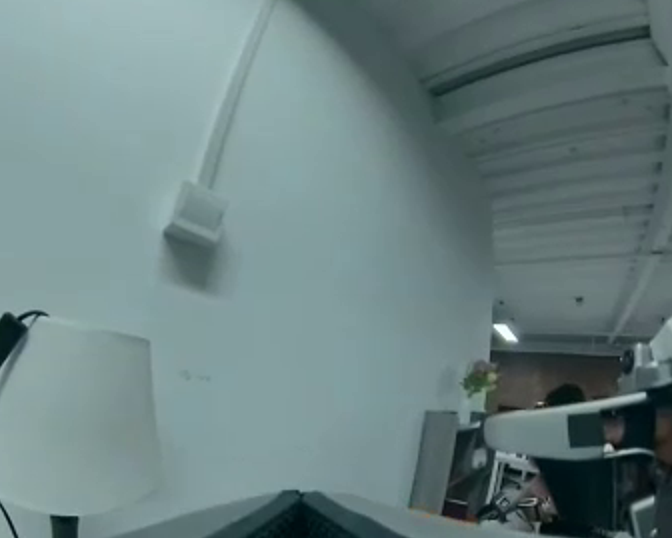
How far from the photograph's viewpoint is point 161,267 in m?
0.445

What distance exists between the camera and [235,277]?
1.803 ft

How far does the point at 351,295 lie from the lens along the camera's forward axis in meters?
0.812

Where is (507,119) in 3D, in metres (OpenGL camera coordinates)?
(0.982, 0.905, -1.664)

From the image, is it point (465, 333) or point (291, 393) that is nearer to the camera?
point (291, 393)

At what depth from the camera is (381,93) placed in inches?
44.87

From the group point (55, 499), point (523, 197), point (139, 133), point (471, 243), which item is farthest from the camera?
point (523, 197)

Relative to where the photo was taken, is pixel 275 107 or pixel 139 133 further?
pixel 275 107

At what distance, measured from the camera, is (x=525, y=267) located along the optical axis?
3342 millimetres

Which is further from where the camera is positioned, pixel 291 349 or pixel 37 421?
pixel 291 349

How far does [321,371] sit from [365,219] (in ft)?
1.524

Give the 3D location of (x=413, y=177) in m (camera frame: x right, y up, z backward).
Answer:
(0.308, 0.375, -1.241)

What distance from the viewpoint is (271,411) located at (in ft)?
1.828

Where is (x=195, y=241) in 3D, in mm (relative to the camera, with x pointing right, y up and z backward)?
(-231, 54, -479)

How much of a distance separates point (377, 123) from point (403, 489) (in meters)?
1.355

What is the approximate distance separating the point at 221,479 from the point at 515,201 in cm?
270.1

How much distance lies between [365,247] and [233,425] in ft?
1.988

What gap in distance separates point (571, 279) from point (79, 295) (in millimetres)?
4377

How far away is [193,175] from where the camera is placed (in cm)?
51.4

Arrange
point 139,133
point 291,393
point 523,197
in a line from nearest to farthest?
point 139,133, point 291,393, point 523,197

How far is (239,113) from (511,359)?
656.1 cm

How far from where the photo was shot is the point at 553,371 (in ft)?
16.677

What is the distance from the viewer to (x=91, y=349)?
215 mm
